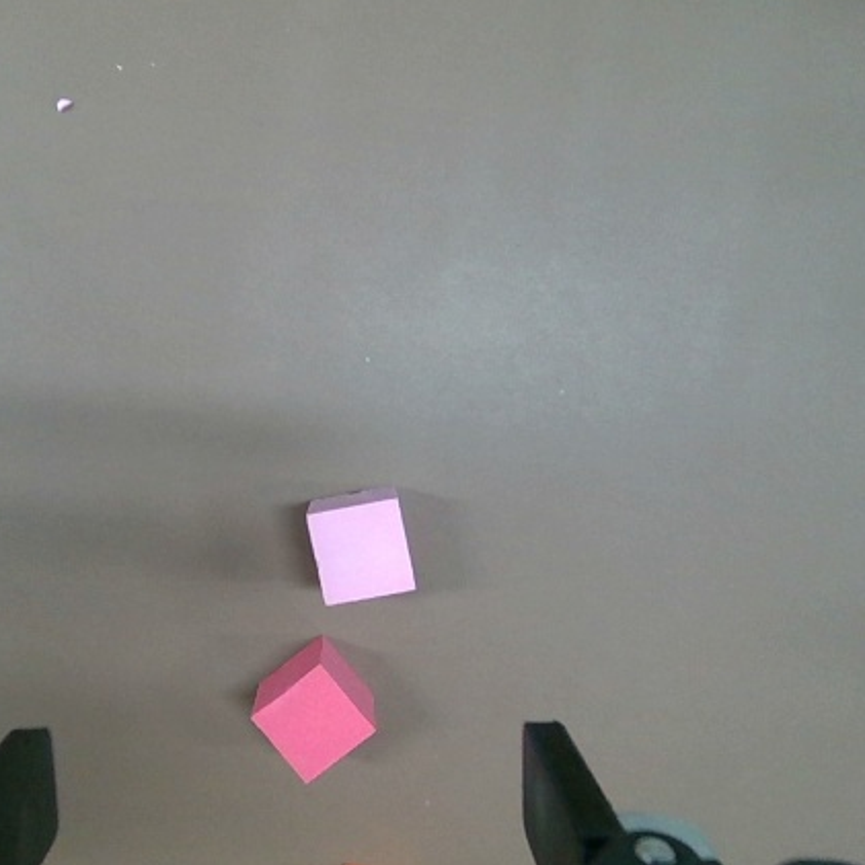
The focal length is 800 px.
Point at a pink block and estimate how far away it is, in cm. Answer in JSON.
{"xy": [313, 709], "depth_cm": 51.5}
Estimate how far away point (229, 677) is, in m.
0.58
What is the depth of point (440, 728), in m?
0.57
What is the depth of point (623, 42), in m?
0.52
